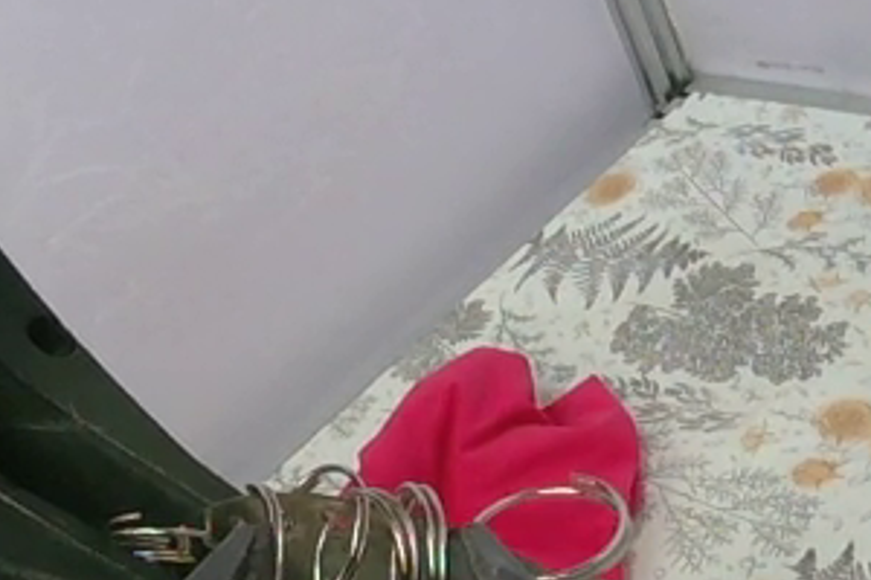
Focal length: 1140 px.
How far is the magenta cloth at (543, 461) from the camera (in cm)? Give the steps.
Physical size ≈ 15.1 cm
Edges: (404, 396), (644, 508)
Apparent size = √((644 − 404)² + (508 − 396)²) = 265 px
Distance = focal length × physical size / apparent size = 1140 × 15.1 / 265 = 65.0 cm
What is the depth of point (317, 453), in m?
0.818
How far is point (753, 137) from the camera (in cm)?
83.5
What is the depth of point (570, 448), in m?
0.646
